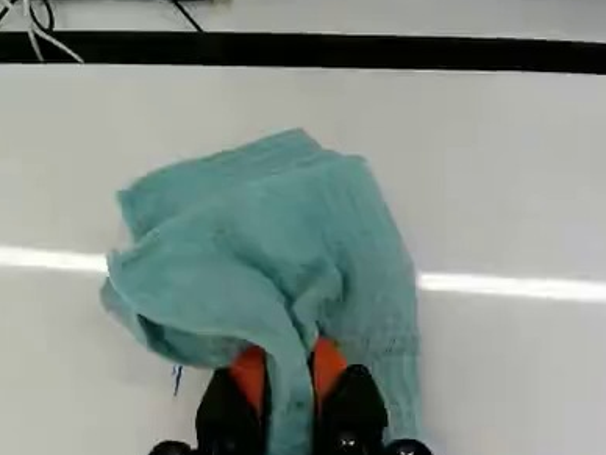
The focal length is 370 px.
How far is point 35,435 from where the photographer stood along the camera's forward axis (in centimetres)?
17.8

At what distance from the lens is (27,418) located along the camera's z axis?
0.595ft

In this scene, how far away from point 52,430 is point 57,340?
0.050m

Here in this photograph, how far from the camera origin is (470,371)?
204mm

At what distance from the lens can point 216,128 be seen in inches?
10.76

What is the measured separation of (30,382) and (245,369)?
15.3cm

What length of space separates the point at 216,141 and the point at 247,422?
0.665ft

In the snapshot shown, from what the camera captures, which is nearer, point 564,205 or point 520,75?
point 564,205

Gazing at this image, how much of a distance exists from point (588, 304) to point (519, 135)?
0.123 m

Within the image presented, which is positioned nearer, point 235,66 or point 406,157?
point 406,157

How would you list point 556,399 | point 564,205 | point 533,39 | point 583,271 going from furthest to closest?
point 533,39 → point 564,205 → point 583,271 → point 556,399

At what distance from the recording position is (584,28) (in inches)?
12.72

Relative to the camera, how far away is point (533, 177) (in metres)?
0.264

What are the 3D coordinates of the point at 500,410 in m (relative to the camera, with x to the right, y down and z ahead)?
(0.109, 0.100, 0.195)

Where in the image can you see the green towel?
(288, 238)

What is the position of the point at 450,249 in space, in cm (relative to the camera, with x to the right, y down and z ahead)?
(9.2, 1.5, 23.8)

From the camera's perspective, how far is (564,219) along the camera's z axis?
0.251m

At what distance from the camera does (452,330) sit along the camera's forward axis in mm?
214
